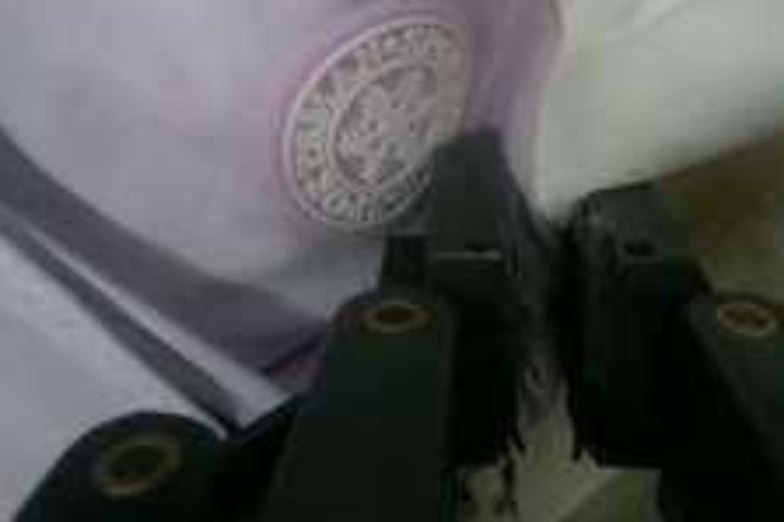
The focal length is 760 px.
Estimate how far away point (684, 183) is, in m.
0.165
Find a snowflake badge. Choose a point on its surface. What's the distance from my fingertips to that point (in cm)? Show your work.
Where the fingertips would meet: pixel (510, 208), depth ≈ 11.2 cm
Snowflake badge: pixel (383, 99), depth ≈ 8.8 cm
Forward = object depth - fingertip depth = 8.8 - 11.2 = -2.4 cm
Right of the fingertips ≈ -1.7 cm
Down from the fingertips ≈ -1.4 cm
Distance = √(forward² + right² + down²) = √((-2.4)² + (-1.7)² + (-1.4)²) = 3.3 cm
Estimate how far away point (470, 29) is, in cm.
9.0
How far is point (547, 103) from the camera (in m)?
0.091
